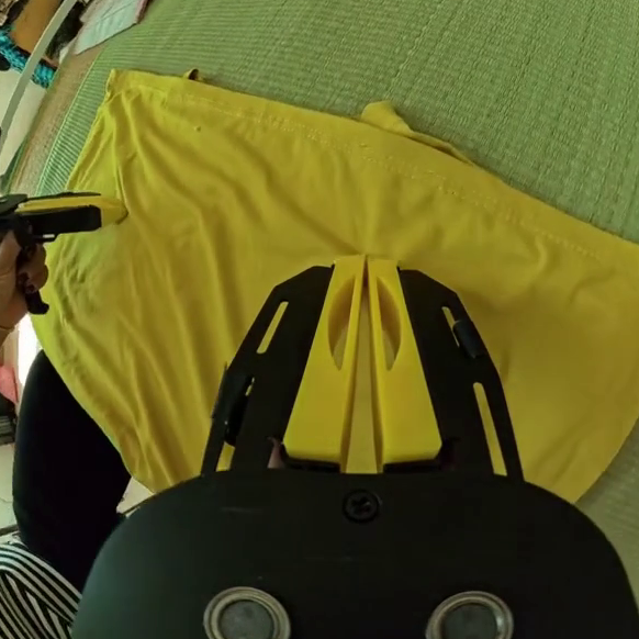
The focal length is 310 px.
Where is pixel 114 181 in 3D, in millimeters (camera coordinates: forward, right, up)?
(385, -313, 188)

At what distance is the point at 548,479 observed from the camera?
0.20 metres

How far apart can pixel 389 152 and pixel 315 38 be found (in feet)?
0.63

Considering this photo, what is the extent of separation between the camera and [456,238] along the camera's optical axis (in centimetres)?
20.9

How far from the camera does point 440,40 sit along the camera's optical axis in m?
0.20

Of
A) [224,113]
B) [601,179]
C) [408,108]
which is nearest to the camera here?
[601,179]

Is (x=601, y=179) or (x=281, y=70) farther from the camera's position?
(x=281, y=70)

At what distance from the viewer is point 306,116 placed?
0.848ft

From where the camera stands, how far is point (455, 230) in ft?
0.68

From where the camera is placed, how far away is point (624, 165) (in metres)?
0.15

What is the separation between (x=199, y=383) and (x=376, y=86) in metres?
0.35

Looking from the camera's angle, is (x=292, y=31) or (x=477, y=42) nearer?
(x=477, y=42)

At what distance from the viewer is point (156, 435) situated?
36.4cm

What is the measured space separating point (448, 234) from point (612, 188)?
6.05 inches

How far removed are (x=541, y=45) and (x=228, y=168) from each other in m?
0.34

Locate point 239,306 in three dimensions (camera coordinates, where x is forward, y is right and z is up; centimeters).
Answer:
(30.4, -7.8, 1.1)

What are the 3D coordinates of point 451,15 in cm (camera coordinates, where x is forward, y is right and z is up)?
(19.4, 12.3, 30.0)

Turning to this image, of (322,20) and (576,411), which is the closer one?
(576,411)

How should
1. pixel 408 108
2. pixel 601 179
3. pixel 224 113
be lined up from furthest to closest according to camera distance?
pixel 224 113, pixel 408 108, pixel 601 179

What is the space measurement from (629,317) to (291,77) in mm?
396

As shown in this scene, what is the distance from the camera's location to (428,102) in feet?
0.72

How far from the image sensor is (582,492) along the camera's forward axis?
0.18m

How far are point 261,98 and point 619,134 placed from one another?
36.4 centimetres
